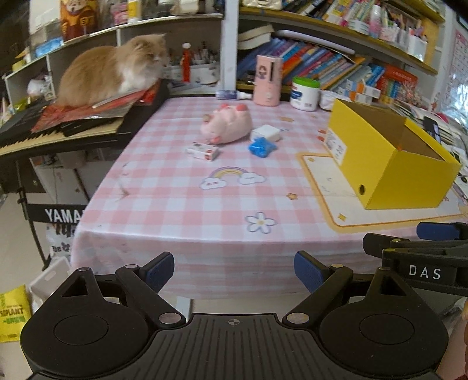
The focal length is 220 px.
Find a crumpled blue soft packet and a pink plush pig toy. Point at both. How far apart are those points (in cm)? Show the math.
Crumpled blue soft packet: pixel (262, 147), depth ≈ 39.6 cm
Pink plush pig toy: pixel (227, 127), depth ≈ 40.2 cm
Gap in the image plane ≈ 7.7 cm
Depth gap = 40.2 - 39.6 = 0.6 cm
Distance = √(gap in the image plane² + depth gap²) = √(7.7² + 0.6²) = 7.7 cm
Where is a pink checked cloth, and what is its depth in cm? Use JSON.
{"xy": [164, 205], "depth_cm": 30.3}
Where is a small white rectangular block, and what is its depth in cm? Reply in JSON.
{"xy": [266, 132], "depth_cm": 43.3}
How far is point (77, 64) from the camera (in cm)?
44.4
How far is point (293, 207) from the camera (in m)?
0.31
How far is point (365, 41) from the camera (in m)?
0.56
